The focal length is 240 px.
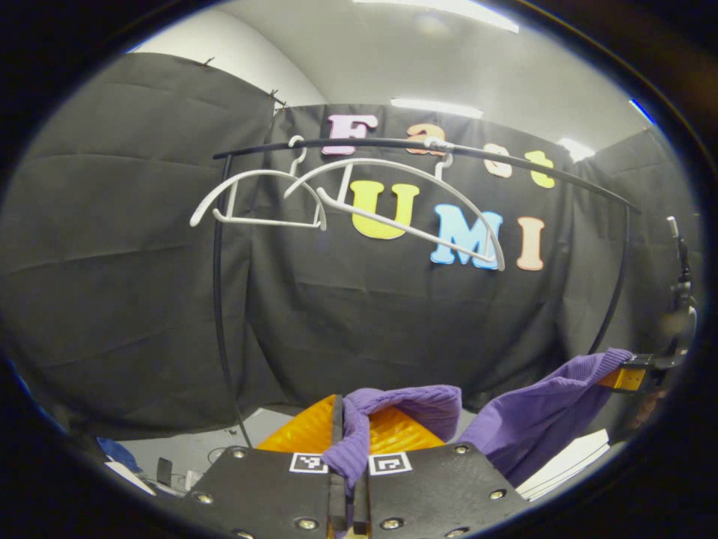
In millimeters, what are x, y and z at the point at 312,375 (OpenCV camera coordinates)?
(-230, 612, 1091)

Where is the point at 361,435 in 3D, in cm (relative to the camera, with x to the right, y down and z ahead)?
(0.3, 7.8, 7.7)

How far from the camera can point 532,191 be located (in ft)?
2.94

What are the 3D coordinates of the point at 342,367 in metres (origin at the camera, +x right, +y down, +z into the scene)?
(-0.071, 0.538, 1.071)

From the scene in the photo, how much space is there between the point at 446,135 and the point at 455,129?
82 millimetres

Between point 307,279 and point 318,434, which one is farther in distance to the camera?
point 307,279

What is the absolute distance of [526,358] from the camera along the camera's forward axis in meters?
0.92

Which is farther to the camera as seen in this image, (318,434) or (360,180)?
(360,180)

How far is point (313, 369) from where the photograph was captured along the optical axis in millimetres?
1090

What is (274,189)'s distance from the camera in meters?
1.10

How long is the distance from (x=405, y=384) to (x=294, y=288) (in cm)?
76.6

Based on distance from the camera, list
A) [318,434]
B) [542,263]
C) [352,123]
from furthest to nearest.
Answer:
[352,123] > [542,263] > [318,434]

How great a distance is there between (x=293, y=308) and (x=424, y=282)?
0.63 metres

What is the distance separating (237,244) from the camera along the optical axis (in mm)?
1035

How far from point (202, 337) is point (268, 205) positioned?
31.23 inches

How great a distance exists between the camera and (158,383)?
0.62 meters

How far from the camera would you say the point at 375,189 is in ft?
3.71

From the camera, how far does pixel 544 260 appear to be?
0.90m

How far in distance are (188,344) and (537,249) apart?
1.66 m

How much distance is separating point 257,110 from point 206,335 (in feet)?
4.76

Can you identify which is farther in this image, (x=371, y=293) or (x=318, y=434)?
(x=371, y=293)

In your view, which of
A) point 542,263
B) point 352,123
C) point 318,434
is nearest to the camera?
point 318,434

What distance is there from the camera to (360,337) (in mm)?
1065
